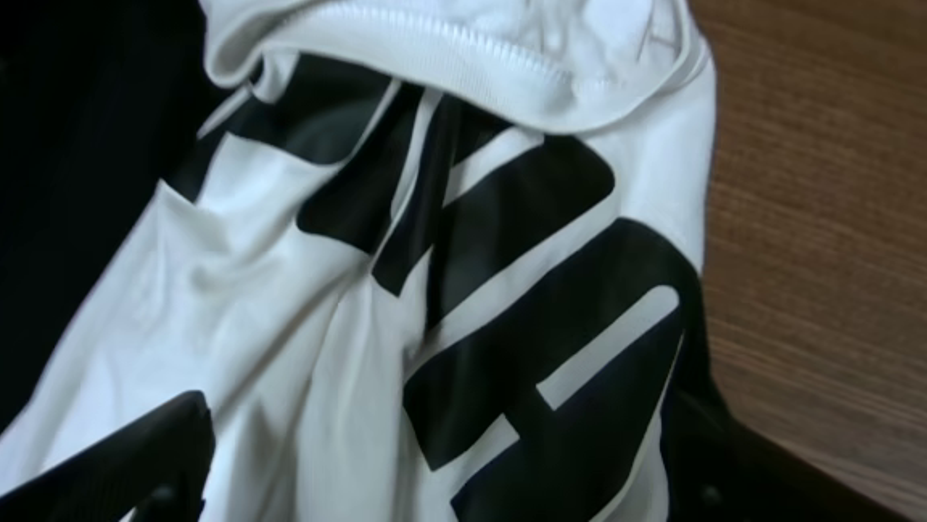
If the end effector travels 20 centimetres straight along where it's pointed, does it stop short of the black garment at 57,140? True or false?
Answer:
False.
how much do i slide the jaws over and up or down so they're lined up on the black garment at 57,140
Tell me briefly.
Answer:
Just 11.3 centimetres left and 3.0 centimetres up.
